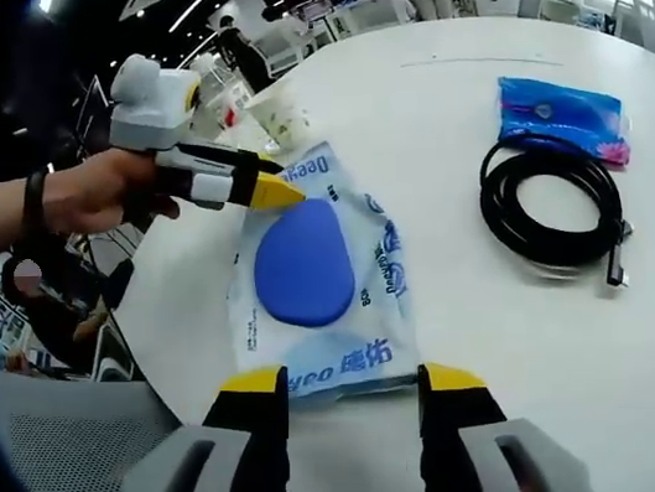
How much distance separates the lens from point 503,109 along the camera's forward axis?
0.163m

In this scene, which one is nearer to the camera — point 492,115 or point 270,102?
point 492,115

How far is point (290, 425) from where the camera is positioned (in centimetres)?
12.2

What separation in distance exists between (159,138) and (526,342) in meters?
0.259

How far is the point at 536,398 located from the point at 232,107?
390 millimetres

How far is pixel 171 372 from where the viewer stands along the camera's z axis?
19.0 cm

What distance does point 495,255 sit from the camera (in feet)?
0.410

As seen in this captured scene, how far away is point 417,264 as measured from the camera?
14.6 centimetres

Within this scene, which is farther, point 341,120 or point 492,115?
point 341,120

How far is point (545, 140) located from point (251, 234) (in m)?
0.256

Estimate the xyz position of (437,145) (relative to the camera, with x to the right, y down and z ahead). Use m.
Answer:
(0.093, -0.088, 0.199)

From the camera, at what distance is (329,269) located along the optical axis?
163 mm

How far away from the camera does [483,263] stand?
0.127 meters

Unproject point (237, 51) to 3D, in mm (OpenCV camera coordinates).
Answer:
(-1222, -2495, 2533)

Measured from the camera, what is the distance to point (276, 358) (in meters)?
0.146

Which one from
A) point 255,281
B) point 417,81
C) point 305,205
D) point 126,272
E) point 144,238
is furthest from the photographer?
point 144,238

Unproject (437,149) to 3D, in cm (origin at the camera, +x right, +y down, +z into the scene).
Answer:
(9.1, -8.3, 19.7)

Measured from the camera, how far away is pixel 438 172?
0.181 m

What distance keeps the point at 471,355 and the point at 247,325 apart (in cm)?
14.3

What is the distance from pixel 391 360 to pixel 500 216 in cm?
10.2

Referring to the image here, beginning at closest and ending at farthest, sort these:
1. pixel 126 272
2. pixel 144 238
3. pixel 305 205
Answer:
pixel 305 205 < pixel 126 272 < pixel 144 238

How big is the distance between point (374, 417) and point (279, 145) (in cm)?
30.5

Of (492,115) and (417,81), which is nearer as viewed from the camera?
(492,115)
